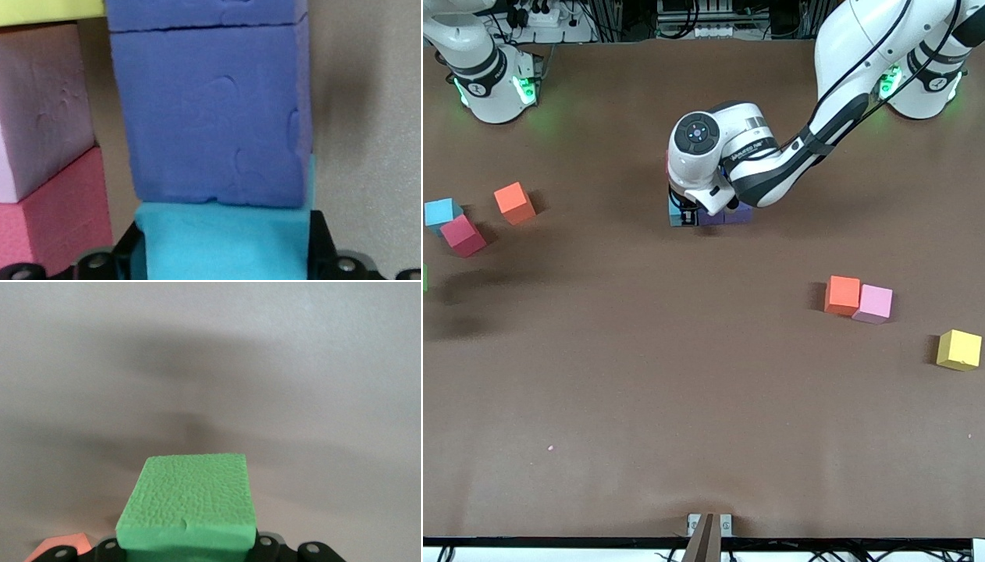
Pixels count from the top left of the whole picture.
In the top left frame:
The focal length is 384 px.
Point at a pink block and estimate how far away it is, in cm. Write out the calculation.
Location: (12, 112)
Opposite edges: (16, 30), (16, 202)
Size in pixels = 202 - 30 = 172 px
True size ~ 6.3 cm
Depth = focal length * true size / size in pixels = 384 * 6.3 / 172 = 14.1 cm
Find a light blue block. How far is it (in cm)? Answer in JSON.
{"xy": [224, 269], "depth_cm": 13.5}
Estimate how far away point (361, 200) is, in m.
0.177
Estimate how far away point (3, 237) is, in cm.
14.4
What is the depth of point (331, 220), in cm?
18.2
